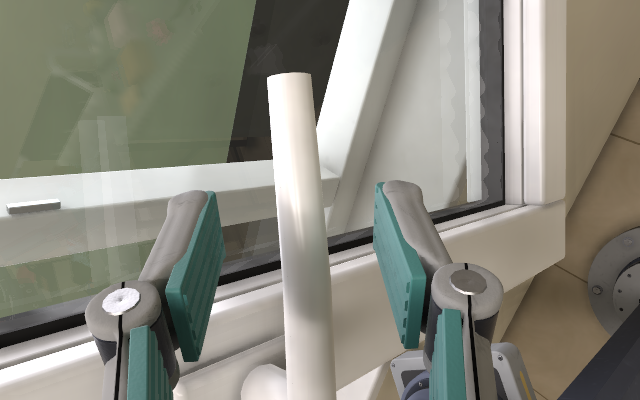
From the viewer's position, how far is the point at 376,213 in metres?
0.141

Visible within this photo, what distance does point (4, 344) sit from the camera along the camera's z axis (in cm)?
16.7

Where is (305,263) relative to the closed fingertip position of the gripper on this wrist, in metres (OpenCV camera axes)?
(0.002, 0.008, 0.018)

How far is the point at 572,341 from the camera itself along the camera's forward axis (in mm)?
1366

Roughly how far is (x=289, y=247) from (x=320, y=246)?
0.010 meters

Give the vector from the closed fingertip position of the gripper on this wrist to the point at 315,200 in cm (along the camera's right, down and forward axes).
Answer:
(0.5, -1.3, 1.8)

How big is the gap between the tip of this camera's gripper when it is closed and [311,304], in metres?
0.029

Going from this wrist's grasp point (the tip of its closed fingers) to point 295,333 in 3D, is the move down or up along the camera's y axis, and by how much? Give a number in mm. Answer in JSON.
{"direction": "down", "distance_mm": 32}

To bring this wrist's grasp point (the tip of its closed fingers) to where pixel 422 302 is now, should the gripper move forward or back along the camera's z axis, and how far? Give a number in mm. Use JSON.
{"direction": "back", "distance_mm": 27}

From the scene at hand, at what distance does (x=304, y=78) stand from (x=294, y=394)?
0.349ft

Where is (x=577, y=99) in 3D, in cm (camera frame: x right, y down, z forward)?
(51.7, -20.2, 94.0)

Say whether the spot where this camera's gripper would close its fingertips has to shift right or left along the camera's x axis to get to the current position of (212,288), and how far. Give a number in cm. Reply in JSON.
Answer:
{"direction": "left", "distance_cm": 2.4}

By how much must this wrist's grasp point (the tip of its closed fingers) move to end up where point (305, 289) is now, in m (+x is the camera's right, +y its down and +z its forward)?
(0.002, 0.017, 0.018)

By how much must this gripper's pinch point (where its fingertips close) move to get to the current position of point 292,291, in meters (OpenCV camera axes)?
(-0.003, 0.018, 0.020)

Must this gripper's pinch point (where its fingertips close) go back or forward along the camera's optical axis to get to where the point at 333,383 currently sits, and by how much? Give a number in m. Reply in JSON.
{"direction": "forward", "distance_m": 0.027}

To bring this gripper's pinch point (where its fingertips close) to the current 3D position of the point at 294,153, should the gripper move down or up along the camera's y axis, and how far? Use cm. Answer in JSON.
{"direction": "up", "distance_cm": 2.8}

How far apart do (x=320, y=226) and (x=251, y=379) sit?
0.072 meters

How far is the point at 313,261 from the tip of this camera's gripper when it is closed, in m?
0.020

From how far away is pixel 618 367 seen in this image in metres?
0.757

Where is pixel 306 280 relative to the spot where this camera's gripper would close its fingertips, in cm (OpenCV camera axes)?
(0.2, 1.4, 1.8)
